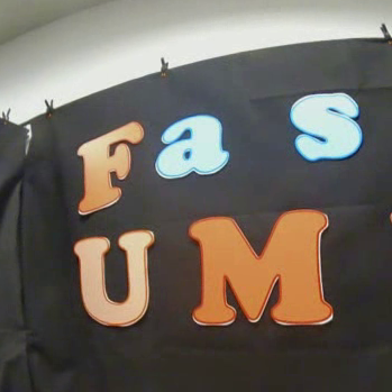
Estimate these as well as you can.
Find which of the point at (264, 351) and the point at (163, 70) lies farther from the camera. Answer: the point at (163, 70)
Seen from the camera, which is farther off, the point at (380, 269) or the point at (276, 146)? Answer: the point at (276, 146)
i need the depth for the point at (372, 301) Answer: 72.1 centimeters
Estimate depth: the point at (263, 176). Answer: 94.7 centimeters
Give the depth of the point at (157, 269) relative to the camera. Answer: 96.1 centimeters
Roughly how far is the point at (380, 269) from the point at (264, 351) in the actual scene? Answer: 35.0 centimeters
